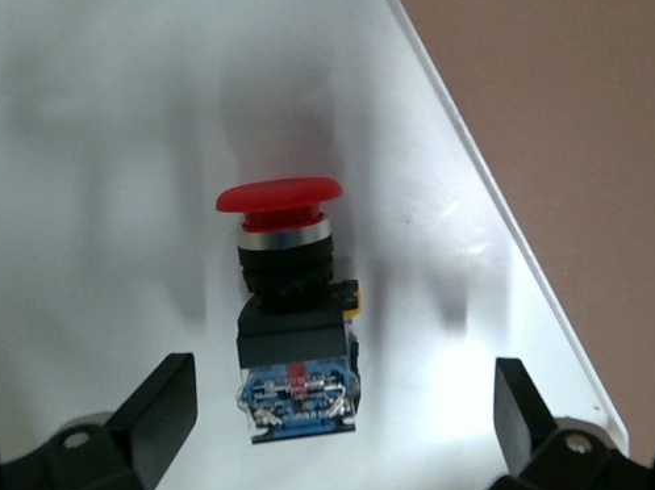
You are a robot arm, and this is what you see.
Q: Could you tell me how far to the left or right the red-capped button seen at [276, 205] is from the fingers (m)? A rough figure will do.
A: Left: 0.02 m
